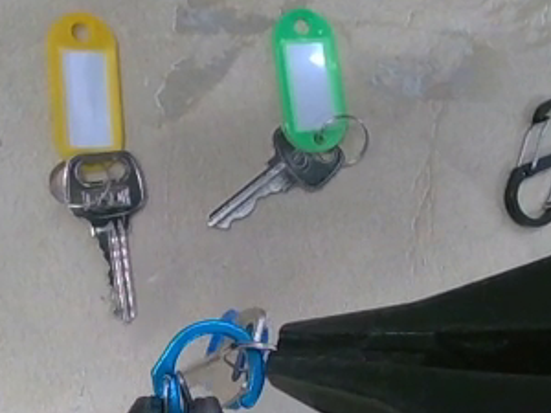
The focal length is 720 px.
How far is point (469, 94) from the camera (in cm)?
26.1
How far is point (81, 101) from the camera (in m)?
0.221
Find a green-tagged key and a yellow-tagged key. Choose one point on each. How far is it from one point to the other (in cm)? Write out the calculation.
Green-tagged key: pixel (305, 44), depth ≈ 24.2 cm
Yellow-tagged key: pixel (81, 44), depth ≈ 22.1 cm
Gap in the image plane ≈ 7.2 cm
Depth gap = 24.2 - 22.1 = 2.1 cm
Straight-line distance = sqrt(gap in the image plane^2 + depth gap^2) = sqrt(7.2^2 + 2.1^2) = 7.5 cm
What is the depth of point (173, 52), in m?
0.232
